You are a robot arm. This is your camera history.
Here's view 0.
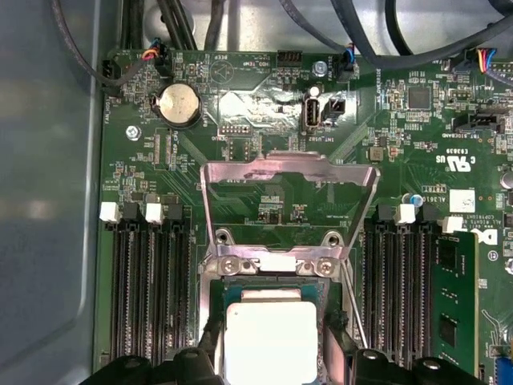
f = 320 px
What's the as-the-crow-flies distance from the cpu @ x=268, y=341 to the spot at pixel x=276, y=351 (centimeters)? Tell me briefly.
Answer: approx 0.6 centimetres
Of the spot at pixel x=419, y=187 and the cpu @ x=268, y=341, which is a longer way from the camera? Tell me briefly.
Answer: My answer is the spot at pixel x=419, y=187.
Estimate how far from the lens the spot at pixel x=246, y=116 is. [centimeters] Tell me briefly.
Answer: 16.4 centimetres.
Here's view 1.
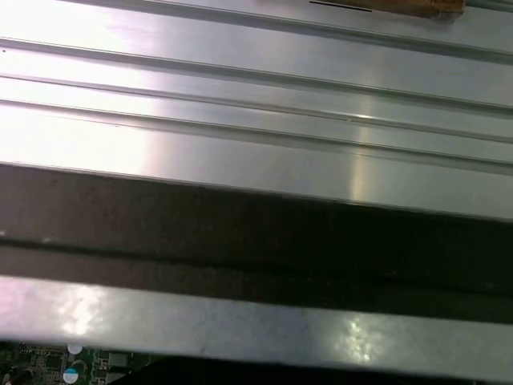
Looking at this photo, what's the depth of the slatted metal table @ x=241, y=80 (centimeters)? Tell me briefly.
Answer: Roughly 21.7 centimetres.
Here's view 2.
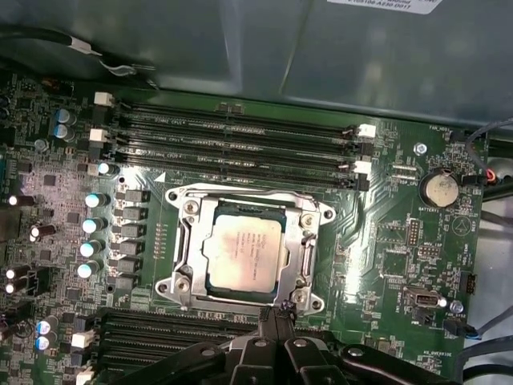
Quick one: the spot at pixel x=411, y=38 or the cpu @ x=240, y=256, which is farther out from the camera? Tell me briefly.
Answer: The cpu @ x=240, y=256 lies farther out.
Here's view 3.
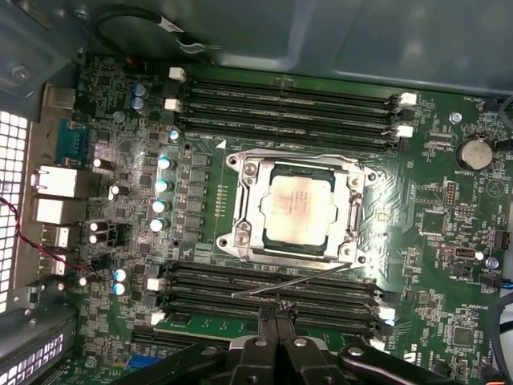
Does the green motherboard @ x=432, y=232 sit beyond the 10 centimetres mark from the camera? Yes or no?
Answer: Yes.
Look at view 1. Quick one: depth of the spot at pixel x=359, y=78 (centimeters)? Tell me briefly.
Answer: Approximately 21.9 centimetres.
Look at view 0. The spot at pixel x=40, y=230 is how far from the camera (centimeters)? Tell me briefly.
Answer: 12.3 centimetres from the camera.
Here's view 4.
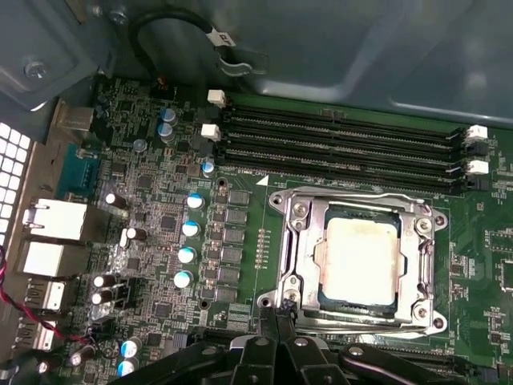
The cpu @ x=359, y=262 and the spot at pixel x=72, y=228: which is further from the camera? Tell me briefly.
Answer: the cpu @ x=359, y=262
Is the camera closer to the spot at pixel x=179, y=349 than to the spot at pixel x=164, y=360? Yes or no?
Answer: No.
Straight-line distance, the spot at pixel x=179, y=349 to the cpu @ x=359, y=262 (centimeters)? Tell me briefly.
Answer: Around 10.4 centimetres.
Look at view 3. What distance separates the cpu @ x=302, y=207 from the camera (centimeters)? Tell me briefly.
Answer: Around 21.0 centimetres.
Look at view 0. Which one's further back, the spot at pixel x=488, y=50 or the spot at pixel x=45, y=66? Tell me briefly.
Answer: The spot at pixel x=488, y=50, I'd say.
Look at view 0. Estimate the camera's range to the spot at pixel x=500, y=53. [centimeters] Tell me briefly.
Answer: The camera is 17.8 centimetres from the spot at pixel x=500, y=53.
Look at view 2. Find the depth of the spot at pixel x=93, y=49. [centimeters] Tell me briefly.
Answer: About 15.4 centimetres.
